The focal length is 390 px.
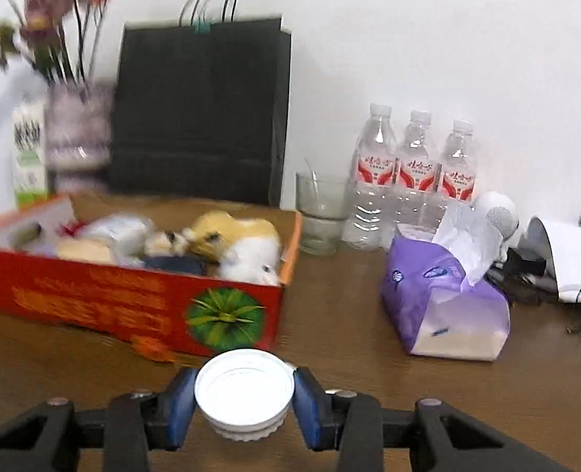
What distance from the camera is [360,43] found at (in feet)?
1.771

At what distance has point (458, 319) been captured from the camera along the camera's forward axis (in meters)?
0.305

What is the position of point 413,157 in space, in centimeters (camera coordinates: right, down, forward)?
(18.2, -11.8, 54.7)

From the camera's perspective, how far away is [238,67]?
18.71 inches

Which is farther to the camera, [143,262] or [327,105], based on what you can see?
[327,105]

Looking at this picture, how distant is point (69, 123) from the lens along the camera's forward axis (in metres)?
0.508

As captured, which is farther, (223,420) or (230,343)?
(230,343)

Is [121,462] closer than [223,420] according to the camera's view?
Yes

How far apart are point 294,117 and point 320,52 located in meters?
0.112

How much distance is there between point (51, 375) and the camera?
0.228 m

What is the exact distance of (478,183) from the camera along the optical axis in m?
0.573

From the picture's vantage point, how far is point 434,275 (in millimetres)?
319

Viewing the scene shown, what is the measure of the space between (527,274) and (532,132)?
231 mm

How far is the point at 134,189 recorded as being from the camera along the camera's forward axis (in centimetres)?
53.9

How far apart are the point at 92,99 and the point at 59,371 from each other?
1.434ft

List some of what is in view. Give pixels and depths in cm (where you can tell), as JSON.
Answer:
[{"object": "glass", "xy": [319, 217]}, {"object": "black bag", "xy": [202, 110], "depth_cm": 49.8}, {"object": "purple tissue pack", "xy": [445, 308], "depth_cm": 30.3}]

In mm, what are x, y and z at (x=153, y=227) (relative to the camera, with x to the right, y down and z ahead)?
(-171, -13, 466)

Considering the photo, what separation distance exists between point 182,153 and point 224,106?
88 mm
